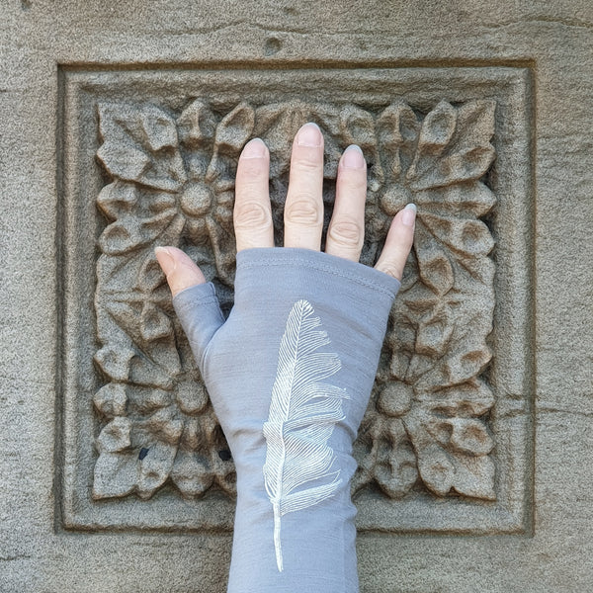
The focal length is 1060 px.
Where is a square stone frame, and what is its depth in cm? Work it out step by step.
Location: (285, 88)
Edges: (59, 262), (534, 297)
Span in the image = √((534 - 59)² + (297 - 262)²) = 476 px
Physical span ≈ 29.0 cm
Depth = focal length · physical span / span in the image = 1060 · 29.0 / 476 = 64.6 cm
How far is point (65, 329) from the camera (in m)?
0.645
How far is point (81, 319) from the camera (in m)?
0.646
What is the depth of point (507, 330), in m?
0.642
